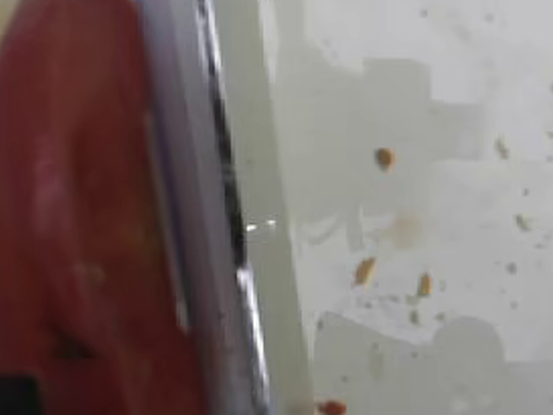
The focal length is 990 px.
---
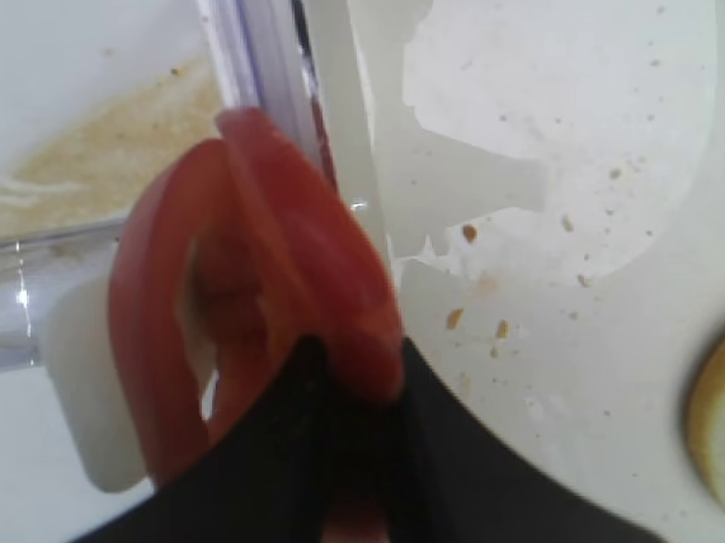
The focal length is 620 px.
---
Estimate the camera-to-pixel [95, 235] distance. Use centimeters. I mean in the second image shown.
15.6
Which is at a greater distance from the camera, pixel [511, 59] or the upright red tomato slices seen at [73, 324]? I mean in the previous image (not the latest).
pixel [511, 59]
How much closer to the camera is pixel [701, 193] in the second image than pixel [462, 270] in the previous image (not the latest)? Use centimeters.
5.1
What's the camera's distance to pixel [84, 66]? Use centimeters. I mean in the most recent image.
14.0
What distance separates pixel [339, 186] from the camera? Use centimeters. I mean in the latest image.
15.0
